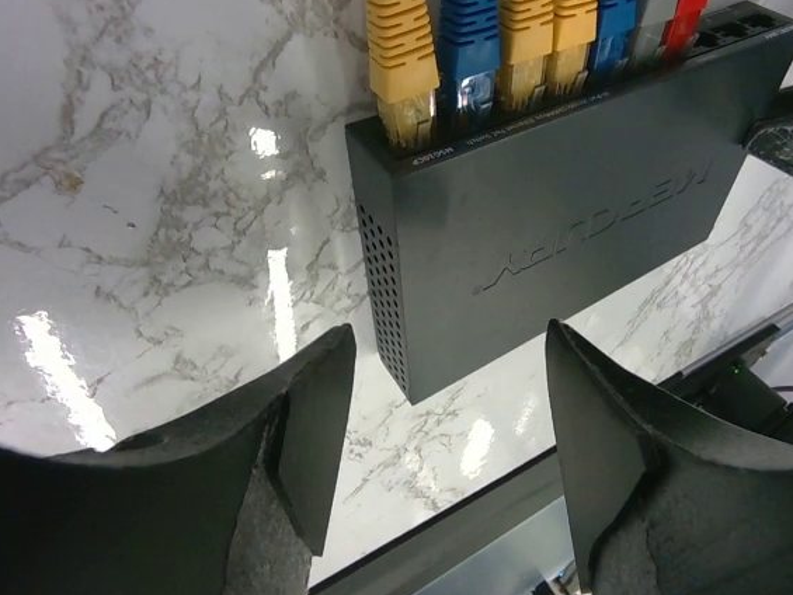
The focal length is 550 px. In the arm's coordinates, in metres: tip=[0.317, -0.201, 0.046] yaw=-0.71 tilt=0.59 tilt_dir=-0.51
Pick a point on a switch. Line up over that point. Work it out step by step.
Switch: at (557, 221)
Where the gripper would land: (422, 303)
Gap right in the image ~ 0.050 m
Gap up in the image ~ 0.008 m
Image right, in the arm's axes = (cos(yaw), sin(yaw)) = (cos(-0.71), sin(-0.71)) = (0.758, -0.652)
Image up, in the arm's axes = (-sin(yaw), cos(yaw)) = (0.652, 0.758)
Move = gap right * image right + gap up * image up = 0.050 * (0.758, -0.652) + 0.008 * (0.652, 0.758) = (0.043, -0.027) m
Target = tip + move = (0.317, -0.201) + (0.043, -0.027) = (0.360, -0.228) m
Distance to move = sqrt(0.043**2 + (-0.027)**2) = 0.051 m
Lined up before moving (within 0.02 m)? 0.051 >= 0.02, so no
